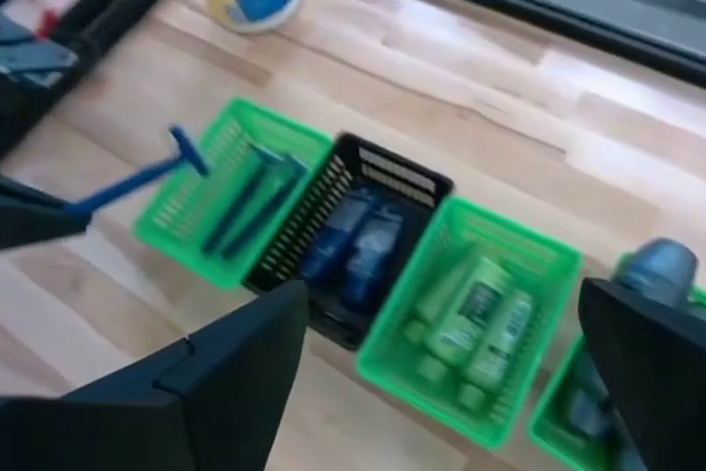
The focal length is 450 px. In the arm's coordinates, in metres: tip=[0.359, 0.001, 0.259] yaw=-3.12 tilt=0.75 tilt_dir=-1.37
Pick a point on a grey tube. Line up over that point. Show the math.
Grey tube: at (656, 269)
Spot straight below the gripper: (477, 372)
Offset right in the image ≈ 0.117 m
Offset up in the image ≈ 0.057 m
Image right, in the arm's axes = (cos(yaw), sin(yaw)) = (cos(-3.12), sin(-3.12)) = (-1.000, -0.022)
Image up, in the arm's axes = (-sin(yaw), cos(yaw)) = (0.022, -1.000)
Move = offset right × image right + offset up × image up = 0.117 × (-1.000, -0.022) + 0.057 × (0.022, -1.000) = (-0.116, -0.060) m
Goal = tip + move = (0.359, 0.001) + (-0.116, -0.060) = (0.243, -0.059) m
Distance to move = √((-0.116)² + (-0.060)²) = 0.131 m
Lined up to begin with (within 0.02 m)? 0.131 ≥ 0.02, so no
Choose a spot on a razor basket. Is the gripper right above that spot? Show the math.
Razor basket: at (161, 231)
Spot straight below the gripper: (477, 372)
Offset right in the image ≈ -0.264 m
Offset up in the image ≈ 0.116 m
Image right, in the arm's axes = (cos(yaw), sin(yaw)) = (cos(-3.12), sin(-3.12)) = (-1.000, -0.022)
Image up, in the arm's axes = (-sin(yaw), cos(yaw)) = (0.022, -1.000)
Move = offset right × image right + offset up × image up = -0.264 × (-1.000, -0.022) + 0.116 × (0.022, -1.000) = (0.267, -0.110) m
Goal = tip + move = (0.359, 0.001) + (0.267, -0.110) = (0.626, -0.109) m
Distance to move = √(0.267² + (-0.110)²) = 0.289 m
Lined up (within 0.02 m)? 0.289 ≥ 0.02, so no
